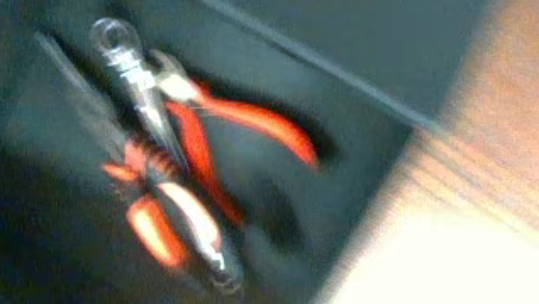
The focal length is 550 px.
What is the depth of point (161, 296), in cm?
34.4
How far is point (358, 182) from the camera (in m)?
0.33
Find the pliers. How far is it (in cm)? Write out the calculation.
Position in the image: (170, 213)
Opposite edges: (38, 41), (227, 294)
Apparent size = √((227 - 38)² + (294 - 41)²) = 316 px
Actual size ≈ 18.0 cm
Depth = focal length · actual size / apparent size = 550 · 18.0 / 316 = 31.3 cm
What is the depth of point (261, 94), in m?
0.31
